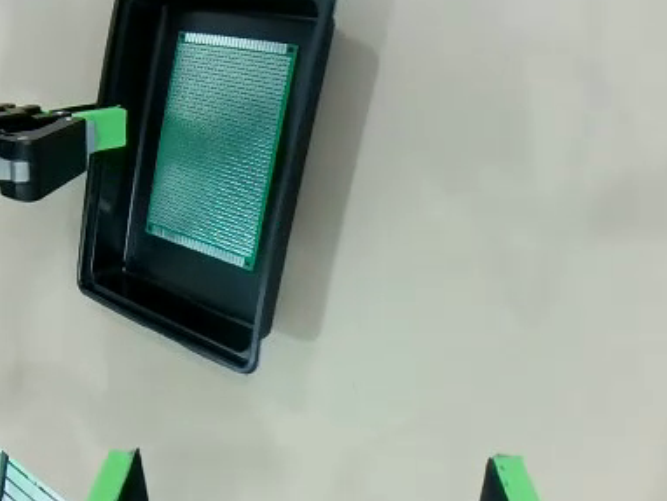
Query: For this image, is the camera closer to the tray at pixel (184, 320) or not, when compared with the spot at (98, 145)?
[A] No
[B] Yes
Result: [A] No
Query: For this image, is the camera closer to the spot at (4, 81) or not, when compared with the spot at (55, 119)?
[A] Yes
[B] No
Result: [B] No
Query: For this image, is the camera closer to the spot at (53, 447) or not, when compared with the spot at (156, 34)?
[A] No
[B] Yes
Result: [A] No
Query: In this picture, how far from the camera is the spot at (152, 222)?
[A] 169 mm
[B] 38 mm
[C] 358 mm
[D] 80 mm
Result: [C] 358 mm
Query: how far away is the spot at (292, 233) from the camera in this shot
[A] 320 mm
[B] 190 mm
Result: [A] 320 mm
